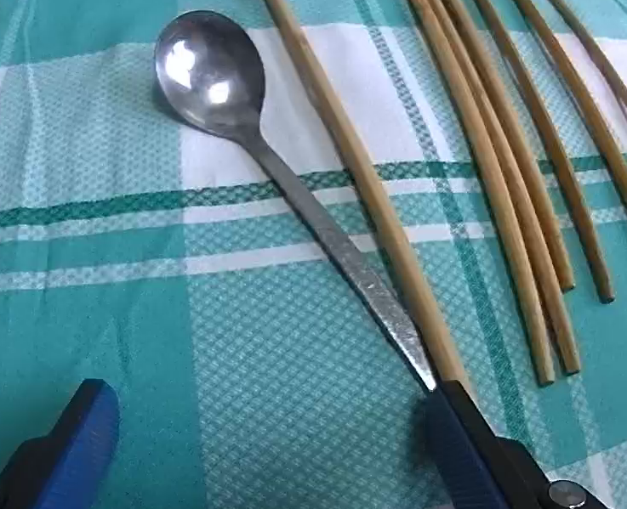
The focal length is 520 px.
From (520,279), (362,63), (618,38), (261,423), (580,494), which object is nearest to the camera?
(580,494)

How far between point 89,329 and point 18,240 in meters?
0.038

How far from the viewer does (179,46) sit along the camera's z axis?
154 mm

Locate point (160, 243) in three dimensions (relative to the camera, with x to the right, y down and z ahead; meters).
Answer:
(-0.042, -0.003, 0.141)

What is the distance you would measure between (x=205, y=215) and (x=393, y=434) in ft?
0.258

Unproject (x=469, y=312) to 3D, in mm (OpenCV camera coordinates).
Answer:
(42, 16, 138)

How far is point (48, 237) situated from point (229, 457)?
0.082 m

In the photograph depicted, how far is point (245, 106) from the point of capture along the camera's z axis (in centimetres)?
16.1

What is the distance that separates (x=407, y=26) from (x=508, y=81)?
48mm

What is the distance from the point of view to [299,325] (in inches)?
5.22

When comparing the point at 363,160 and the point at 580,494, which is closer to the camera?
the point at 580,494

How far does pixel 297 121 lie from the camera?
0.547 ft

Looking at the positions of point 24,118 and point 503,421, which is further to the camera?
point 24,118

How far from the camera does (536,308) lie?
0.136 meters

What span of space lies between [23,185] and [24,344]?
0.176 ft

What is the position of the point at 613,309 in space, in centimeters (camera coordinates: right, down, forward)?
(9.3, 1.7, 14.3)

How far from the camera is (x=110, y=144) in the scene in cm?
15.8

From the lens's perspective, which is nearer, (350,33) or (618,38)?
(350,33)

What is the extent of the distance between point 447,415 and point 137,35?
17.5 cm

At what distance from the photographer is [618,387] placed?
0.130 meters

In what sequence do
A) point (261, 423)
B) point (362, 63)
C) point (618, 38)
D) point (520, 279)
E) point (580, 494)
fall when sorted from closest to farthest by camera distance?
point (580, 494) → point (261, 423) → point (520, 279) → point (362, 63) → point (618, 38)

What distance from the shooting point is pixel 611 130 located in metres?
0.185

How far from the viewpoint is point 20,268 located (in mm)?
132
